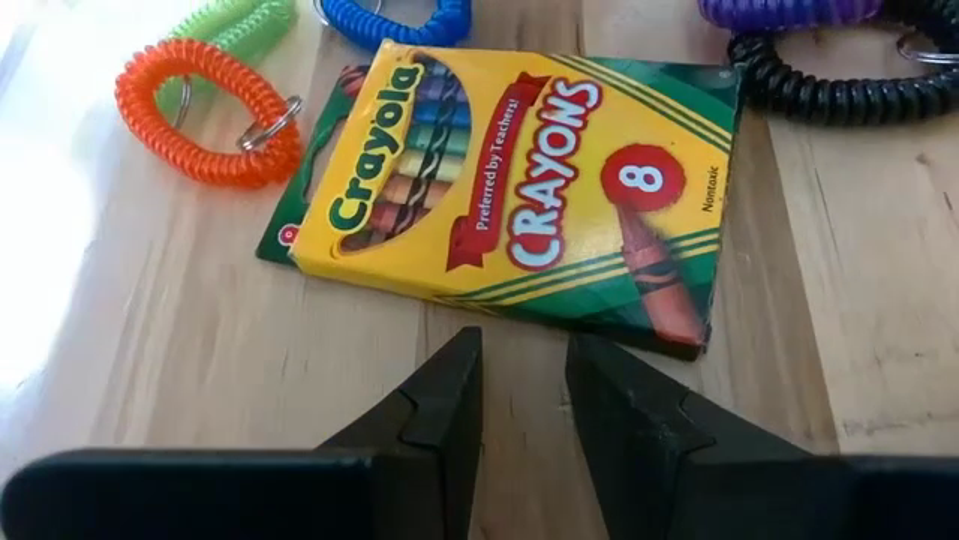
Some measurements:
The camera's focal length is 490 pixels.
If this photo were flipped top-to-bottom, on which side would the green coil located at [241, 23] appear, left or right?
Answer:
left
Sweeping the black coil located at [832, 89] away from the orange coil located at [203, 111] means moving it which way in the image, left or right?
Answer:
right
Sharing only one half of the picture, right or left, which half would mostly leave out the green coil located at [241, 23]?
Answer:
right
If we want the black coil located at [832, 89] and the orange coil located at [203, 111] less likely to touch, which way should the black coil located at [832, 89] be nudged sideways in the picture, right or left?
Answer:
right
